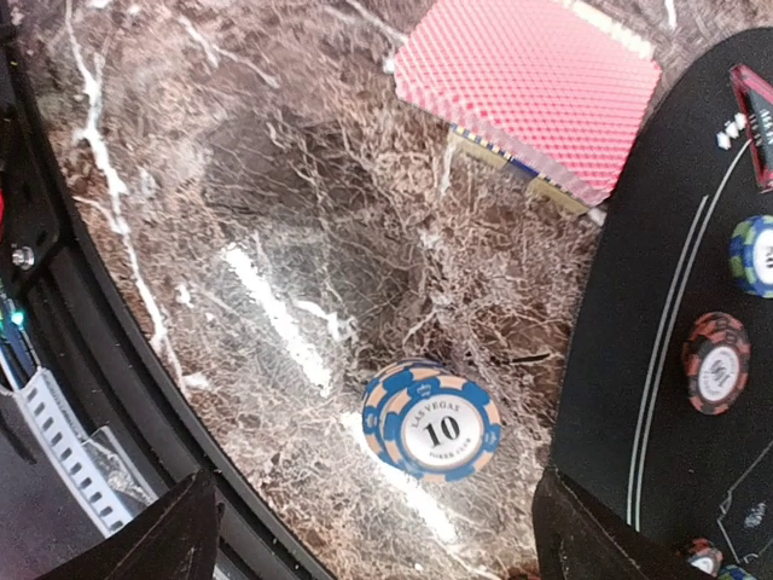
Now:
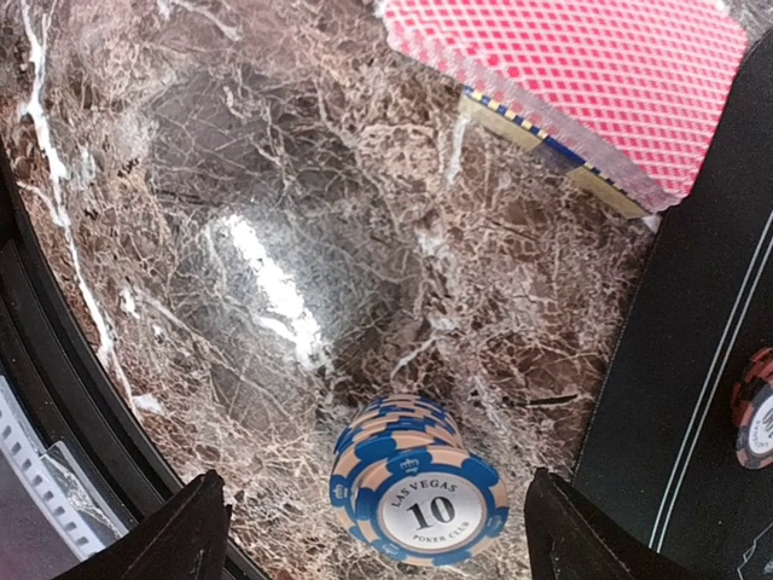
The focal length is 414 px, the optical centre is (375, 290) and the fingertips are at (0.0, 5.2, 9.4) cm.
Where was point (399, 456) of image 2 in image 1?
[416, 384]
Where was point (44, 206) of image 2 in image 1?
[102, 216]
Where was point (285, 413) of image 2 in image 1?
[318, 379]
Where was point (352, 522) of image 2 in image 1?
[380, 447]
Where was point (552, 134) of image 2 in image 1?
[514, 155]
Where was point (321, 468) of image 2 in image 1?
[347, 425]
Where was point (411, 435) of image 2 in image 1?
[423, 369]
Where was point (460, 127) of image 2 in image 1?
[449, 153]
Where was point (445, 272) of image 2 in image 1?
[441, 260]
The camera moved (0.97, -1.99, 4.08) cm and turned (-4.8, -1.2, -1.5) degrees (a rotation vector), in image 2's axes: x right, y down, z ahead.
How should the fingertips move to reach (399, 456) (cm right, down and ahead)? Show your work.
Same point in image 1: (416, 384)
Lens distortion: small
Without the rotation = (416, 384) rotated by (4.8, 1.2, 1.5) degrees = (422, 349)
Parallax in y = 349 − 456 = -107 px
Pixels from centre = 349 − 290 = 59 px
Depth = (focal length × move down − pixels from centre × move ahead) ÷ parallax = (414 × (-1.99) − 59 × 4.08) ÷ (-107) = (-823.86 − 240.72) ÷ (-107) = -1064.58 ÷ (-107) = 9.9 cm
Right of the camera ≈ 0.6 cm
Down from the camera ≈ 4.2 cm
From the fingertips = (right, down, depth) − fingertips = (0.6, 4.2, 9.9) − (0.0, 5.2, 9.4) = (0.6, -1.0, 0.5) cm
Would the fingertips close on that exact spot? maybe
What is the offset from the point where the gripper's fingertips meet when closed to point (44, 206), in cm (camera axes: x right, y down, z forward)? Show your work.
Same point in image 1: (102, 216)
Lens distortion: too large to triangulate
Depth by eye ≈ 14.1 cm
Right of the camera ≈ -14.8 cm
Down from the camera ≈ -3.8 cm
From the fingertips = (right, down, depth) − fingertips = (-14.8, -3.8, 14.1) − (0.0, 5.2, 9.4) = (-14.8, -9.0, 4.7) cm
Would the fingertips close on that exact spot? no
